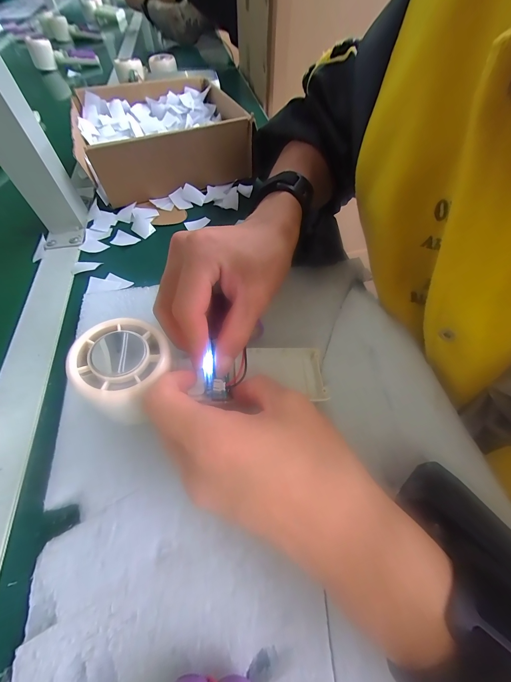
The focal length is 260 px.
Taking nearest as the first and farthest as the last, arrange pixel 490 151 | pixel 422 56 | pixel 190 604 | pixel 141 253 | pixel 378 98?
1. pixel 490 151
2. pixel 190 604
3. pixel 422 56
4. pixel 378 98
5. pixel 141 253

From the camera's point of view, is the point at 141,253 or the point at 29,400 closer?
the point at 29,400

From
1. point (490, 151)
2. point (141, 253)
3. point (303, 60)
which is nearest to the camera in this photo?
point (490, 151)

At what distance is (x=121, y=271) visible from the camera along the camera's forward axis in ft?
0.918

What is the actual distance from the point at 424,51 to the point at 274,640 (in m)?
0.353

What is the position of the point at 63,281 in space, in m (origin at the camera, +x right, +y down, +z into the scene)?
(-0.205, -0.064, 0.277)

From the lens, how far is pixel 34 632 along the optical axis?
133 mm

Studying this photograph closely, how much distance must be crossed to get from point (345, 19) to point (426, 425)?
2.402 feet

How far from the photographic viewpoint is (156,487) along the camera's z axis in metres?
0.166

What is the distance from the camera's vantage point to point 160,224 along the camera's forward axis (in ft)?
1.072

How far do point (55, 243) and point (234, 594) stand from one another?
0.372m

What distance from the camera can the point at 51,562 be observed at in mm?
144

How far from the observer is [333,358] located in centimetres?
21.5

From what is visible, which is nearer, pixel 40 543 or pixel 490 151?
pixel 490 151

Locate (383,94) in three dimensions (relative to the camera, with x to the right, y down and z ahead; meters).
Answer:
(0.098, -0.188, 0.198)

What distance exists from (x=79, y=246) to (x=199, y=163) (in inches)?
7.33

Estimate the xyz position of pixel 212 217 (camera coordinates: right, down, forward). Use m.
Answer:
(-0.055, -0.157, 0.329)

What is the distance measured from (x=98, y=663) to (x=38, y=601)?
4.5 cm

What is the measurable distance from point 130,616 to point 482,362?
25.0cm

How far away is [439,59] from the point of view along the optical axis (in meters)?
0.162

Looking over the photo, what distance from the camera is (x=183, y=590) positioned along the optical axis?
0.141 metres

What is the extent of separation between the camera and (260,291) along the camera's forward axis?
17.2 centimetres
